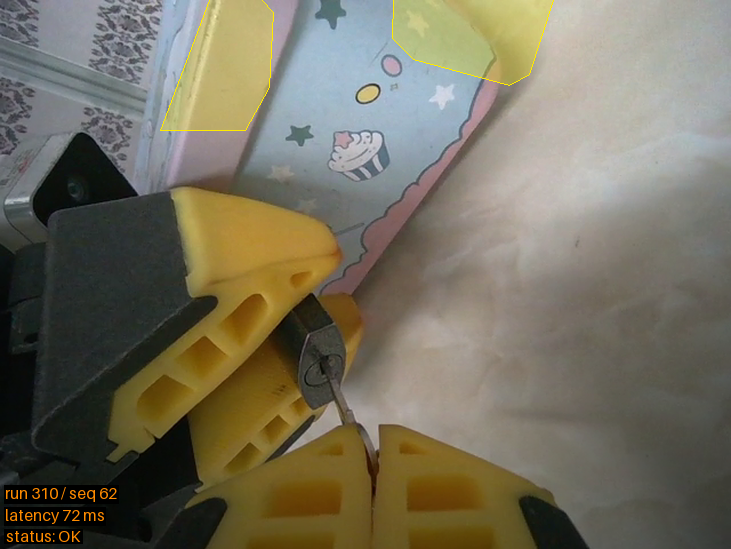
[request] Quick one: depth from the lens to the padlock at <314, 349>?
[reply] Measured from the camera, the padlock at <314, 349> is 0.115 m away.
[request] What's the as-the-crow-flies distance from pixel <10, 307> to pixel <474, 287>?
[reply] The Euclidean distance from pixel <10, 307> to pixel <474, 287> measures 0.120 m.
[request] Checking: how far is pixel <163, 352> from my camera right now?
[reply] The camera is separated from pixel <163, 352> by 0.087 m.
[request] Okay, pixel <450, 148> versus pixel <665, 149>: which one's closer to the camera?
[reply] Between pixel <450, 148> and pixel <665, 149>, the lens is nearest to pixel <665, 149>.
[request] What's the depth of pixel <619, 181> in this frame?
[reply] Pixel <619, 181> is at a depth of 0.105 m.
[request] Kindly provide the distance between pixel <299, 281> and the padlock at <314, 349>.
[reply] distance from pixel <299, 281> to the padlock at <314, 349> is roughly 0.019 m
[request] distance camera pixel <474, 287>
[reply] From the look of it, pixel <474, 287> is 0.136 m from the camera.
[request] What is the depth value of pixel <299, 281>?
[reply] Pixel <299, 281> has a depth from the camera of 0.107 m.
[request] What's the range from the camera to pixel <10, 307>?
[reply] The distance between the lens and pixel <10, 307> is 0.102 m.
